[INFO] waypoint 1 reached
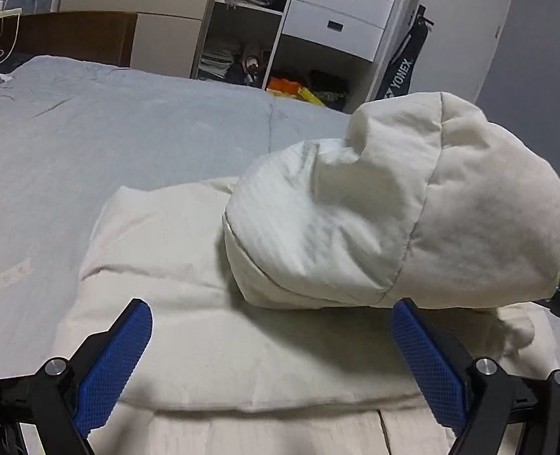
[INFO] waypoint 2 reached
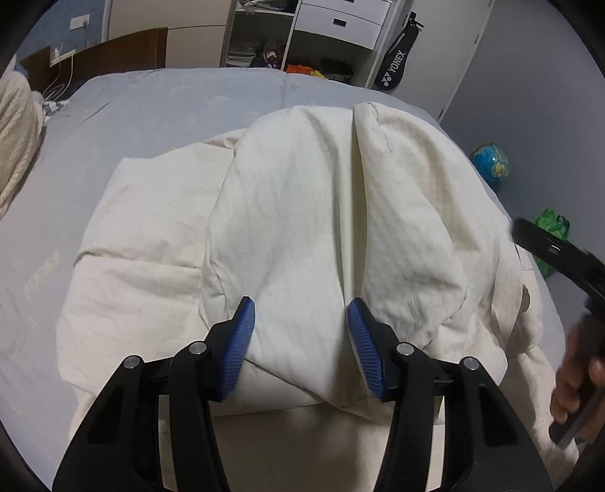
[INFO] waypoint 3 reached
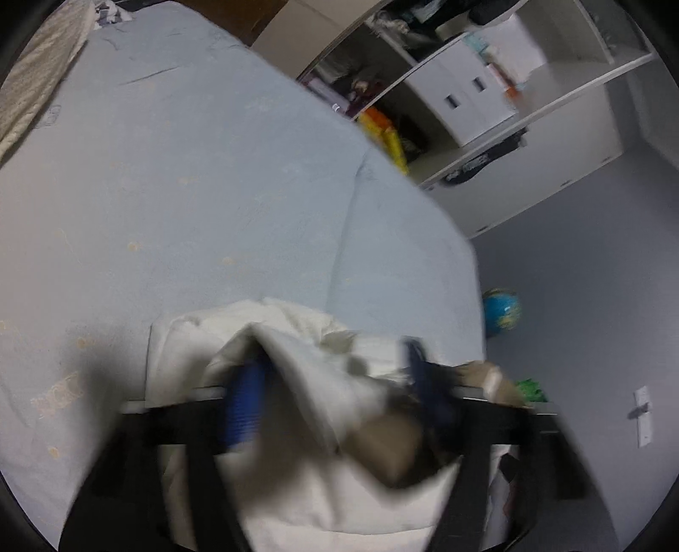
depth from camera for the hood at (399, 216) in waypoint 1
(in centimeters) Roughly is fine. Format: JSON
{"value_cm": 16}
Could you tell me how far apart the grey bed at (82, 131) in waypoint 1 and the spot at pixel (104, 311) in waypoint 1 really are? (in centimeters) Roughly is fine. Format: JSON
{"value_cm": 46}
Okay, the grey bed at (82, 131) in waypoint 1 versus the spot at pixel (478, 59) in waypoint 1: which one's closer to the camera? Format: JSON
{"value": "grey bed at (82, 131) in waypoint 1"}
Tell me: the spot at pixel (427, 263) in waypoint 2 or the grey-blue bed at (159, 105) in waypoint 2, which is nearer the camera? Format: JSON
{"value": "spot at pixel (427, 263) in waypoint 2"}
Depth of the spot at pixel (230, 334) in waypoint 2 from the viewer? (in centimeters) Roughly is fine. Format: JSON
{"value_cm": 9}
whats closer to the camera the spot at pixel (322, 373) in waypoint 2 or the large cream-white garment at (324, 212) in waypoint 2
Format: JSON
{"value": "spot at pixel (322, 373) in waypoint 2"}
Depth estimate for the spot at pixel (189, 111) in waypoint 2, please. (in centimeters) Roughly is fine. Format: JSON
{"value_cm": 39}
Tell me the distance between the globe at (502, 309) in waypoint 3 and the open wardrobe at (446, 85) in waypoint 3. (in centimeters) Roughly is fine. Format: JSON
{"value_cm": 130}
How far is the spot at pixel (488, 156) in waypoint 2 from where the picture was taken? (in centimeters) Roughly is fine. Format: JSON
{"value_cm": 100}
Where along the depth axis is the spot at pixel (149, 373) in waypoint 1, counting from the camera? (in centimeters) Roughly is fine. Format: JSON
{"value_cm": 16}
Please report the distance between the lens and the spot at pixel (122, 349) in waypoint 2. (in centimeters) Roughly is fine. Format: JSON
{"value_cm": 10}
